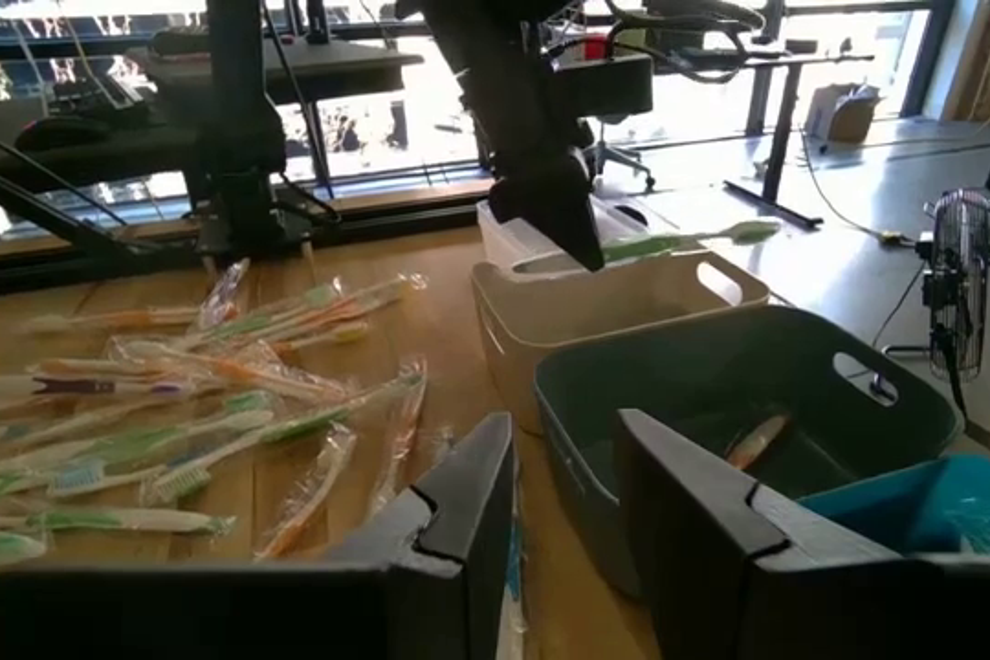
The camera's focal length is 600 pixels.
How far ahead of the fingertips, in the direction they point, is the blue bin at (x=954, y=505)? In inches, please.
6.0 inches
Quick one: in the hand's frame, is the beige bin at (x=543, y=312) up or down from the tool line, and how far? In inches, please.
4.3 inches down
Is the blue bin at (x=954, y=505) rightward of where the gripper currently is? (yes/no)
yes
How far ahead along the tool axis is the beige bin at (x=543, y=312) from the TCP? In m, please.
0.385 metres
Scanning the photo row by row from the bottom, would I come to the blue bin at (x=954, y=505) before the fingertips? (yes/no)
yes
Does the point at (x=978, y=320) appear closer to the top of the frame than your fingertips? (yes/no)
yes
